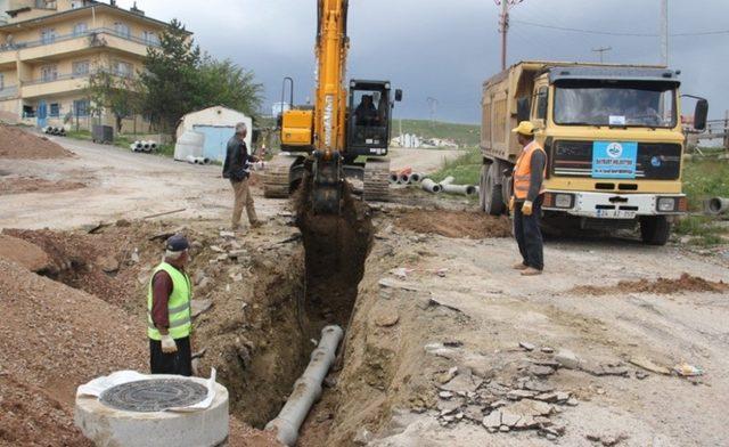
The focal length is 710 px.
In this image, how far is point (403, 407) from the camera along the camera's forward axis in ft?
16.9

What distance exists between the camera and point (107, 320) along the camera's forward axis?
24.9ft

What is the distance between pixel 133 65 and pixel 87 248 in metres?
50.0

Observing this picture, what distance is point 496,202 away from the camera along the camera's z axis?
15.8 meters

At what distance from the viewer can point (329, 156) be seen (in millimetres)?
13656

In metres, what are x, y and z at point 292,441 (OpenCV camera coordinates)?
(-0.73, 2.19, 7.18)

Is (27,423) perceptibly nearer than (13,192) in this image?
Yes

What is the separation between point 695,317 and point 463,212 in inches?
353

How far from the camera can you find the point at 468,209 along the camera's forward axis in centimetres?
1802

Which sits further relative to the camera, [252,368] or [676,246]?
[676,246]

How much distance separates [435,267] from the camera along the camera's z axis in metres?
9.57

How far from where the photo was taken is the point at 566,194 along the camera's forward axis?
11445 mm

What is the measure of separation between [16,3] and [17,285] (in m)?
70.7

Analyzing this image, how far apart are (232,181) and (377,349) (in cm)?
541

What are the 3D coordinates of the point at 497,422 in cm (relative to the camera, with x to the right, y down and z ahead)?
(87, 130, 466)

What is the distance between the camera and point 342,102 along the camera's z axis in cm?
1458

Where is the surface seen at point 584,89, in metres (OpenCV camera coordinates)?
(3.61, -2.19, 11.70)

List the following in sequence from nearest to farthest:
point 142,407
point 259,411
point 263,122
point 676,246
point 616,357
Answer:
1. point 142,407
2. point 616,357
3. point 259,411
4. point 676,246
5. point 263,122

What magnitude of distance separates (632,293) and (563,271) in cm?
134

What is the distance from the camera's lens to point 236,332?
8.73 meters

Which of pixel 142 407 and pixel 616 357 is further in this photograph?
pixel 616 357

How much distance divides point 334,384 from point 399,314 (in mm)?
1659

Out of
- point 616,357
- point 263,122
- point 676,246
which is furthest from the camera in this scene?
point 263,122
